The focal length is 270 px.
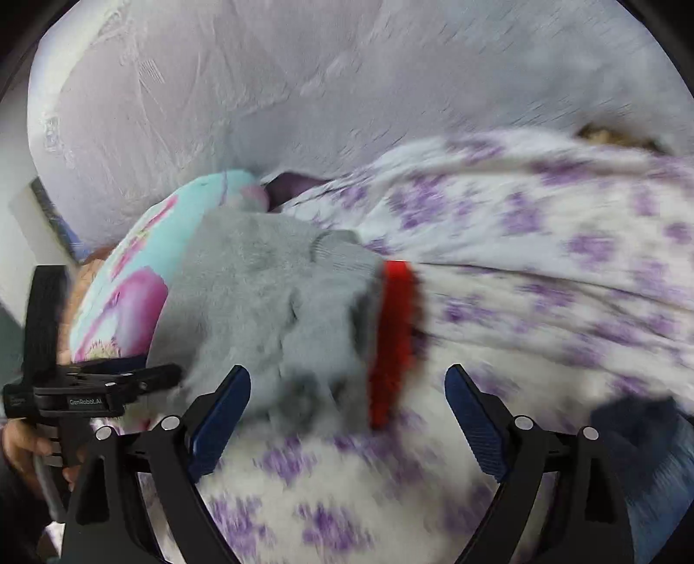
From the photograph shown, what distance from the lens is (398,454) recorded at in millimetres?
180

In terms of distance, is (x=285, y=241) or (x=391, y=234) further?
(x=391, y=234)

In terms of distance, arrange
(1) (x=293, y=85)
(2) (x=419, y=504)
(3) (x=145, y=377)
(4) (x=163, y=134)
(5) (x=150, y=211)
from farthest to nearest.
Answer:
(5) (x=150, y=211), (4) (x=163, y=134), (1) (x=293, y=85), (2) (x=419, y=504), (3) (x=145, y=377)

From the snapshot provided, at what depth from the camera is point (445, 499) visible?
142 millimetres

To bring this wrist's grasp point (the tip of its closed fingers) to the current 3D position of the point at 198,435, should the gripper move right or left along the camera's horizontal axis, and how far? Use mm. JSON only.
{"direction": "left", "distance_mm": 45}

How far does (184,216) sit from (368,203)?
261 mm

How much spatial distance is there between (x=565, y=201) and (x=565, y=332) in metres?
0.12

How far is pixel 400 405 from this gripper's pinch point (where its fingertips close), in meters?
0.10

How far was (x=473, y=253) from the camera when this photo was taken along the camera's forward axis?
0.23 meters

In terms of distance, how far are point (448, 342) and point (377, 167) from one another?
22.4 centimetres

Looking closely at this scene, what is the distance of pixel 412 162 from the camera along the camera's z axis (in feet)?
0.88

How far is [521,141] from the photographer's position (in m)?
0.19

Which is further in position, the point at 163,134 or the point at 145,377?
the point at 163,134

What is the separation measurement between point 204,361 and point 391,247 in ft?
0.70

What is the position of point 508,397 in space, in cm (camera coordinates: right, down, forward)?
(12.8, 8.2, 17.5)

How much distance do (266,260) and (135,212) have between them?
64.6cm

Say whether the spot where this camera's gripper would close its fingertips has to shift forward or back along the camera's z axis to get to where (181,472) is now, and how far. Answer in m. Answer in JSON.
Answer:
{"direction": "back", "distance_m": 0.083}

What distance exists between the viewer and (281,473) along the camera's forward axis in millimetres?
192

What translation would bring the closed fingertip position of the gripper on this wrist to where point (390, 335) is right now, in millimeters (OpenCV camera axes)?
(32, -4, 82)

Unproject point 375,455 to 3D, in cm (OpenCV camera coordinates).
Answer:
(2.2, 12.7, 18.4)

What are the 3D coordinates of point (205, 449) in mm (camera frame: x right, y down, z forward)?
(-43, 47, 63)

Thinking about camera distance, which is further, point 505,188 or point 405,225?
point 405,225

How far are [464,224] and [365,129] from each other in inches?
7.13

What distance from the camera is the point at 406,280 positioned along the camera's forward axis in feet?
0.72

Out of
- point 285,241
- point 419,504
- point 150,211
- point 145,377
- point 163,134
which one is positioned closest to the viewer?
point 145,377

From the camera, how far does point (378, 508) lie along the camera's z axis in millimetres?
153

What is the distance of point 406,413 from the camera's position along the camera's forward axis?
0.20m
